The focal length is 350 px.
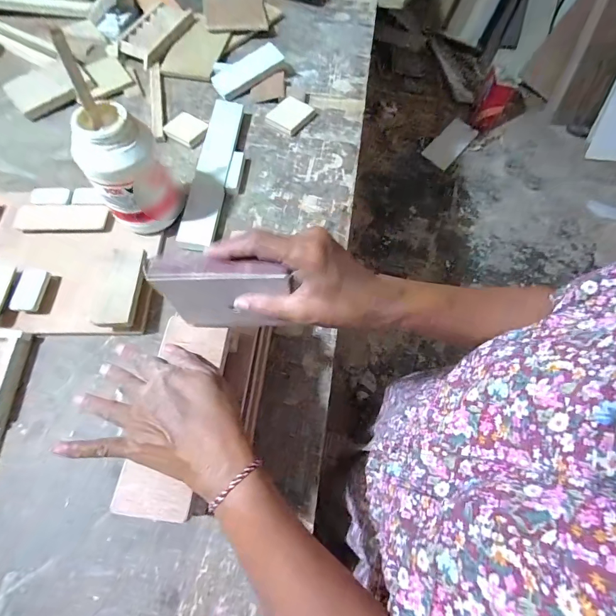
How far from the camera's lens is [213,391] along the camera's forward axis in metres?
0.27

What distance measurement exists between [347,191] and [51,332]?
1.612ft

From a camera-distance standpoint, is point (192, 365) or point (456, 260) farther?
point (456, 260)

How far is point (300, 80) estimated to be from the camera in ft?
2.42

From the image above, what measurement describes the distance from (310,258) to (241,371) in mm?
165

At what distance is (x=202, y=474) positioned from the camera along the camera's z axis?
240 mm

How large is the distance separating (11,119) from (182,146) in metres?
0.35

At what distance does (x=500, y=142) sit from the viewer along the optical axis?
2.00m

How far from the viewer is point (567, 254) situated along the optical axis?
168.8 centimetres

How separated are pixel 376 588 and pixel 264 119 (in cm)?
72.6

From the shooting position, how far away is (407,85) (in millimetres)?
2362

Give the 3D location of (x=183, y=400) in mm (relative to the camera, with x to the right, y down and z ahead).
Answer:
(-93, 69, 264)

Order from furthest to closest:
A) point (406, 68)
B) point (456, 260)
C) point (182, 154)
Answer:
point (406, 68)
point (456, 260)
point (182, 154)

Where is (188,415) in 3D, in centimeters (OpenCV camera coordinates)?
(-8.8, 7.8, 25.7)

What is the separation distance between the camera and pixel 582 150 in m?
2.08

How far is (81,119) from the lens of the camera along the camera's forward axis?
41.9cm

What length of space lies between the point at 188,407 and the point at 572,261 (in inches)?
77.49

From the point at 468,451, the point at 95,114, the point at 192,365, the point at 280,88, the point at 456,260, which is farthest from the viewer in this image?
the point at 456,260

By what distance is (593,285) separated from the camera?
0.27 m

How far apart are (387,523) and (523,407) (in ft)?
0.43

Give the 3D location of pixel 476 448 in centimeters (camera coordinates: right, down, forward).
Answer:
(12.2, 10.2, 25.4)

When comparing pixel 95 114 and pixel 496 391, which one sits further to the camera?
pixel 95 114

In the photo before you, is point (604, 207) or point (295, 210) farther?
point (604, 207)
